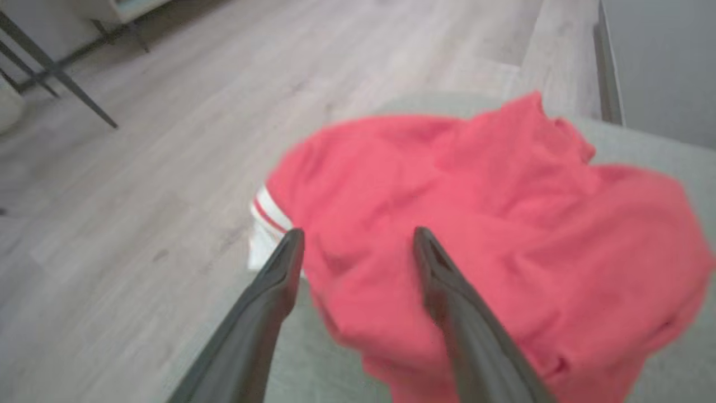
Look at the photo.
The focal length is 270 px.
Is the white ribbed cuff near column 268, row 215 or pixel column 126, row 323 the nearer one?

The white ribbed cuff near column 268, row 215 is nearer.

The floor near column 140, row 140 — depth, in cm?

Depth: 86.3 cm.

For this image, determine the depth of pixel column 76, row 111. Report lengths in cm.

Its depth is about 99.3 cm.

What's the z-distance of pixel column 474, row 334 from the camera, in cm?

Roughly 6.6 cm from the viewpoint.

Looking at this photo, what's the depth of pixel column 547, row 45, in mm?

About 991 mm from the camera.

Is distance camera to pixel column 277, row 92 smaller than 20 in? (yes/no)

No.

